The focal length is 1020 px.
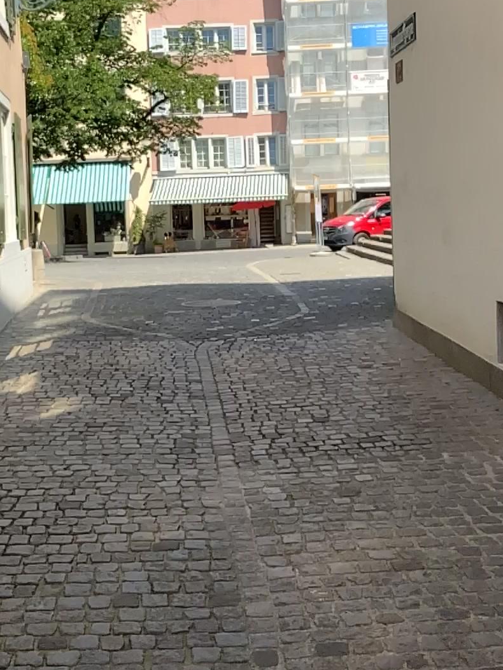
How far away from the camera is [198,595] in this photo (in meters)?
3.53

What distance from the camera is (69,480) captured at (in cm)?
482

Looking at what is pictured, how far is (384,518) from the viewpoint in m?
4.20

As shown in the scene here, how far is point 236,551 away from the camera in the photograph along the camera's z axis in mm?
3923
